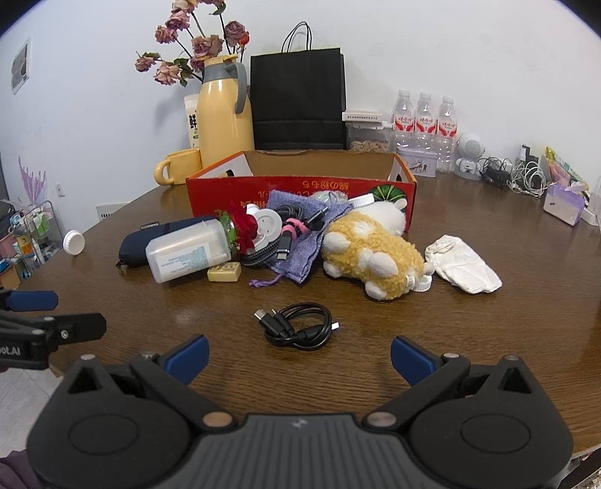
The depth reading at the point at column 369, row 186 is 0.333 meters.
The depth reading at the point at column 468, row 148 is 0.613 meters.
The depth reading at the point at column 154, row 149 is 0.909 meters.
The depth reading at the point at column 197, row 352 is 0.118 meters.
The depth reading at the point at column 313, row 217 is 0.276 meters.
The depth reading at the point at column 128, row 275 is 0.299 meters.
